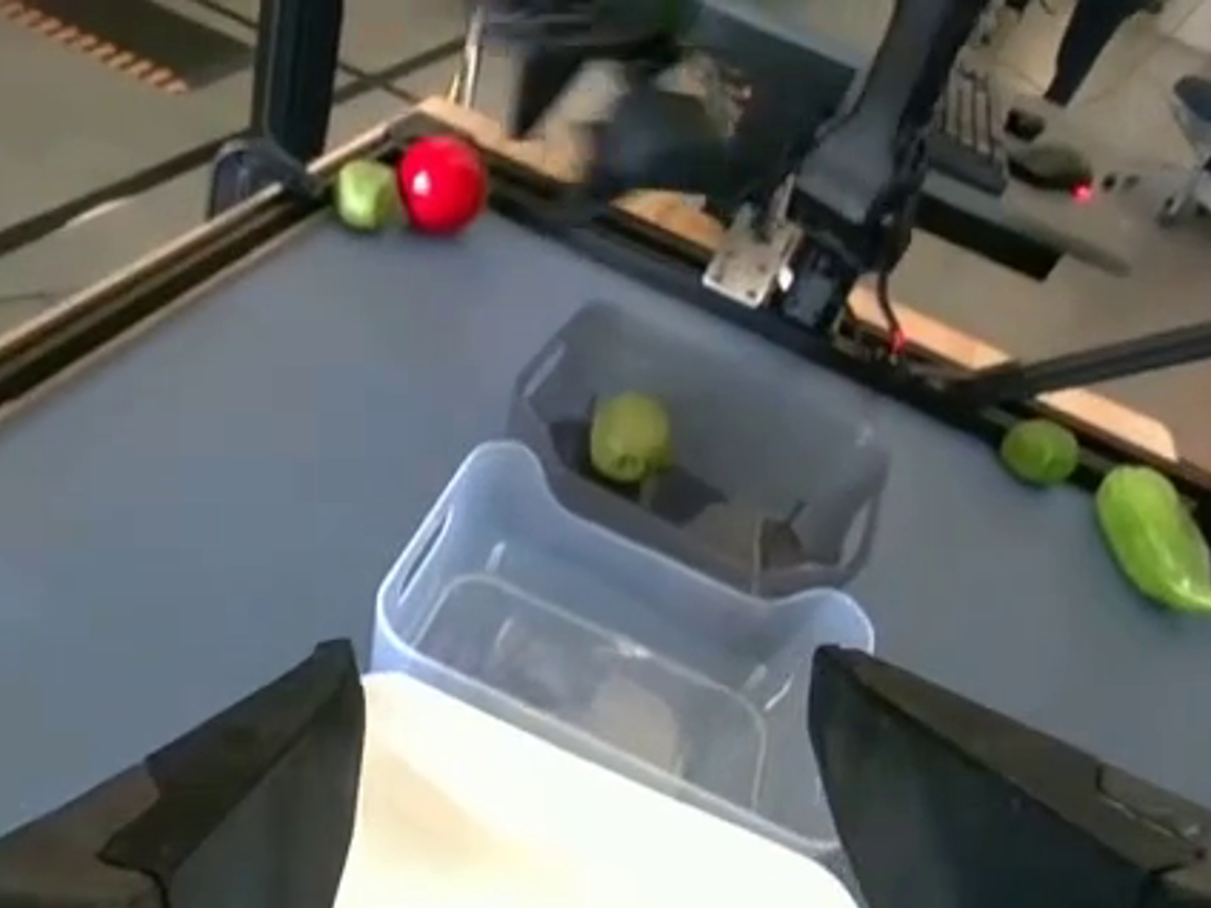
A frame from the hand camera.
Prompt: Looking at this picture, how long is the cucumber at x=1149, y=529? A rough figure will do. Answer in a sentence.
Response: It measures roughly 12cm.

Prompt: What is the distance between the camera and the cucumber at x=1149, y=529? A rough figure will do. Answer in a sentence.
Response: The camera is 64cm from the cucumber at x=1149, y=529.

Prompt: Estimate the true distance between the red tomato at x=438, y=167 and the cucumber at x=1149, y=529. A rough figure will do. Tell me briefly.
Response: Estimated: 57cm.

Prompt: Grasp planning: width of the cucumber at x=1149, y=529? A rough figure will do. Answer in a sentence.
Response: That'd be about 6cm.

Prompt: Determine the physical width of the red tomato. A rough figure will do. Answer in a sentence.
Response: I'd say 6cm.

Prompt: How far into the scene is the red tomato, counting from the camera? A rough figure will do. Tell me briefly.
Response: Around 69cm.

